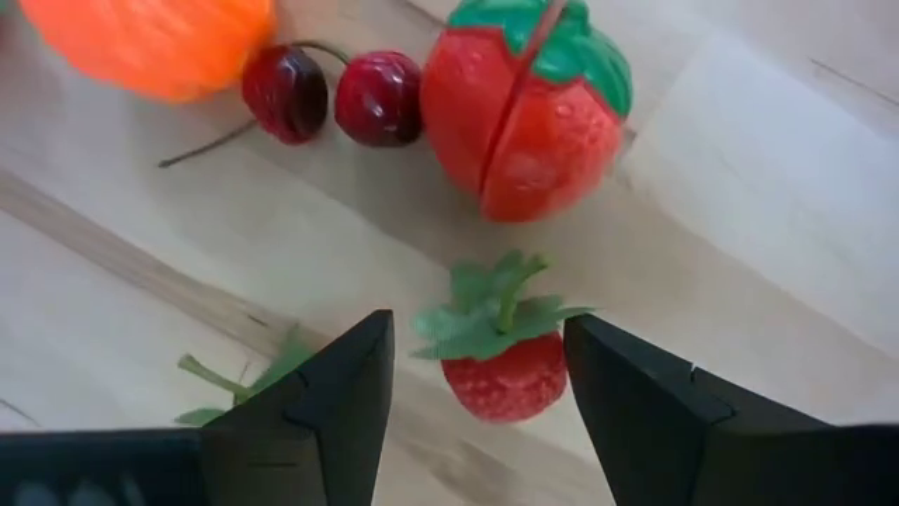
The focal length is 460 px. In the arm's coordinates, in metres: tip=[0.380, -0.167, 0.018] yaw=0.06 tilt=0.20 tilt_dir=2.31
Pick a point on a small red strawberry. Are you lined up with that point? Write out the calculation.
Small red strawberry: pixel (502, 373)
Going straight down, the gripper lands at: (493, 310)
Offset right in the image ~ 0.003 m
Offset up in the image ~ -0.012 m
Image right, in the arm's axes = (cos(yaw), sin(yaw)) = (cos(0.06), sin(0.06)) = (0.998, 0.060)
Image up, in the arm's axes = (-sin(yaw), cos(yaw)) = (-0.060, 0.998)
Move = offset right * image right + offset up * image up = 0.003 * (0.998, 0.060) + (-0.012) * (-0.060, 0.998) = (0.004, -0.012) m
New position = tip + move = (0.380, -0.167) + (0.004, -0.012) = (0.384, -0.179) m
Distance to move = sqrt(0.004**2 + (-0.012)**2) = 0.013 m
Lined up (within 0.02 m)? 0.013 < 0.02, so yes
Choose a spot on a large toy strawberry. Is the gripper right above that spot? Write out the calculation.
Large toy strawberry: pixel (527, 104)
Going straight down, the gripper lands at: (493, 310)
Offset right in the image ~ 0.006 m
Offset up in the image ~ 0.049 m
Image right, in the arm's axes = (cos(yaw), sin(yaw)) = (cos(0.06), sin(0.06)) = (0.998, 0.060)
Image up, in the arm's axes = (-sin(yaw), cos(yaw)) = (-0.060, 0.998)
Move = offset right * image right + offset up * image up = 0.006 * (0.998, 0.060) + 0.049 * (-0.060, 0.998) = (0.003, 0.049) m
New position = tip + move = (0.380, -0.167) + (0.003, 0.049) = (0.383, -0.118) m
Distance to move = sqrt(0.003**2 + 0.049**2) = 0.049 m
Lined up (within 0.02 m)? 0.049 >= 0.02, so no
